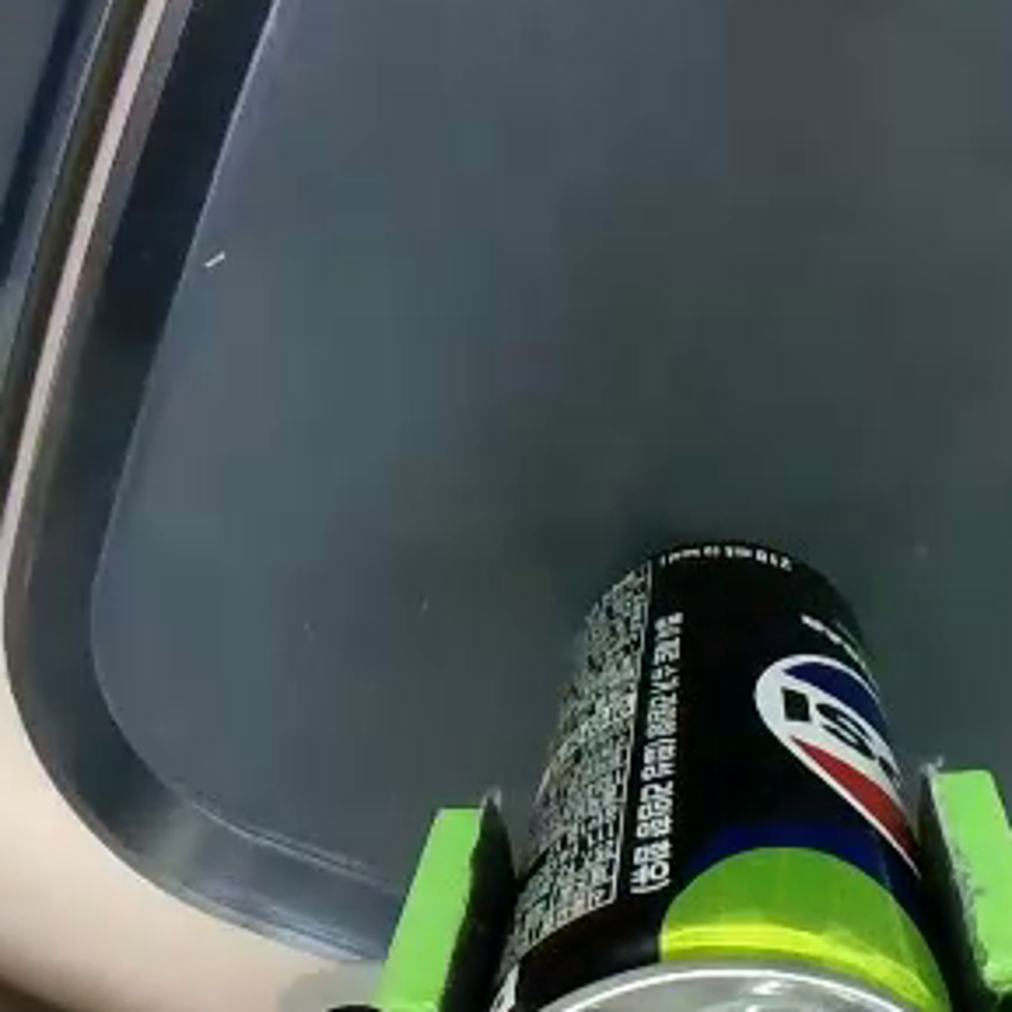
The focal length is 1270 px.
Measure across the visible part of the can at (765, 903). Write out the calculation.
Physical span ≈ 4.1 cm
Endpoints: (512, 933), (922, 886)
Span in the image = √((922 − 512)² + (933 − 886)²) = 413 px
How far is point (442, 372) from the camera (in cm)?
21.6
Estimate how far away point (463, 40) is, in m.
0.198
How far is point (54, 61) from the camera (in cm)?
19.5
